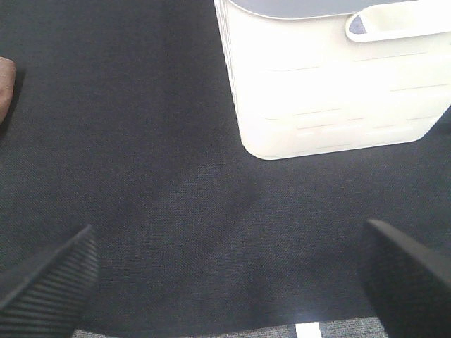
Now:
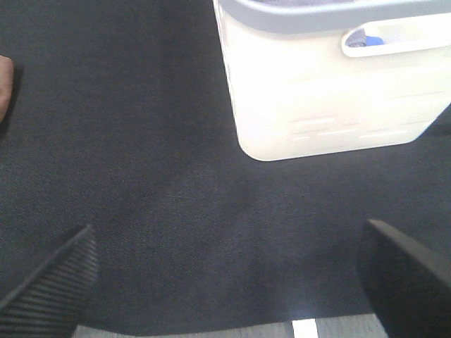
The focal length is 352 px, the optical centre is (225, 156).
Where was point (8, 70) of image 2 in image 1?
[9, 71]
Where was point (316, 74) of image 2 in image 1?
[321, 63]
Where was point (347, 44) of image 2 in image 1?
[351, 28]
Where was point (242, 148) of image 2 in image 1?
[244, 147]
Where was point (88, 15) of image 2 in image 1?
[91, 19]
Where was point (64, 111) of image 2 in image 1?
[65, 112]
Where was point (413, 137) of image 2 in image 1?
[420, 135]
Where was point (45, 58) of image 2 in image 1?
[47, 60]
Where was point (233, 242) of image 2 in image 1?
[236, 242]
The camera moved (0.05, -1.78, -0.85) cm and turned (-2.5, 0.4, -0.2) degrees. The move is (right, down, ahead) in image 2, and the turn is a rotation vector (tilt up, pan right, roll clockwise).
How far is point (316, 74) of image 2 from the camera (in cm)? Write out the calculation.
Match in image 1: (321, 63)
Lens distortion: small
With the camera's turn undone = (321, 63) rotated by (2.5, -0.4, 0.2) degrees = (320, 47)
Parallax in y = 47 - 74 = -27 px
Pixels from centre = 47 - 156 = -109 px
Depth = (focal length · move down - pixels from centre · move ahead) / parallax = (352 · (-1.78) - (-109) · (-0.85)) / (-27) = (-626.56 - 92.65) / (-27) = -719.21 / (-27) = 26.6 cm
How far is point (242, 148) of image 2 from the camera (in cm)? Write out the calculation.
Match in image 1: (244, 147)
Lens distortion: small
With the camera's turn undone = (244, 147) rotated by (2.5, -0.4, 0.2) degrees = (242, 132)
Parallax in y = 132 - 148 = -16 px
Pixels from centre = 132 - 156 = -24 px
Depth = (focal length · move down - pixels from centre · move ahead) / parallax = (352 · (-1.78) - (-24) · (-0.85)) / (-16) = (-626.56 - 20.4) / (-16) = -646.96 / (-16) = 40.4 cm
